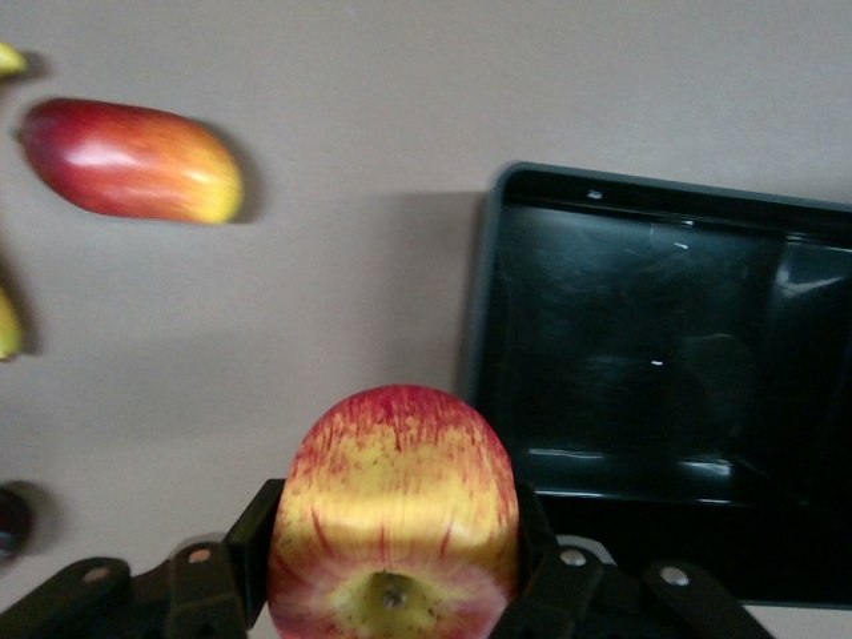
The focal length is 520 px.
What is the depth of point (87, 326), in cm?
35.0
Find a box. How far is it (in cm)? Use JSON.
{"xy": [658, 352], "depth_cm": 38.0}
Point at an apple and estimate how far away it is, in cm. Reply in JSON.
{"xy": [394, 545], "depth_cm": 11.3}
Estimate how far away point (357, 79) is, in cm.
32.8
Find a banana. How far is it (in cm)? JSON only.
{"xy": [9, 326], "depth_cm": 33.2}
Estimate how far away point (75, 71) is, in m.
0.316
